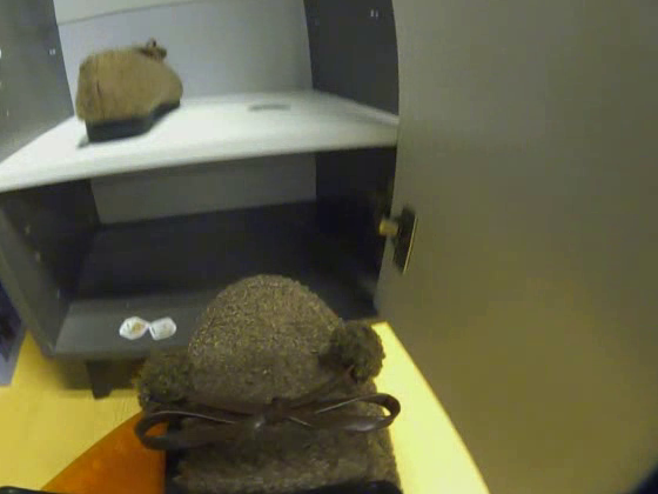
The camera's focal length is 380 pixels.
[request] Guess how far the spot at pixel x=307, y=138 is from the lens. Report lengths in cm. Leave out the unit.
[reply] 27.9
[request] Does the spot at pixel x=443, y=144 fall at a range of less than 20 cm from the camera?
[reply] Nope
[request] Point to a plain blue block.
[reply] Not visible
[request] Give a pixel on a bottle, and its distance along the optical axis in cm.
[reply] No bottle visible
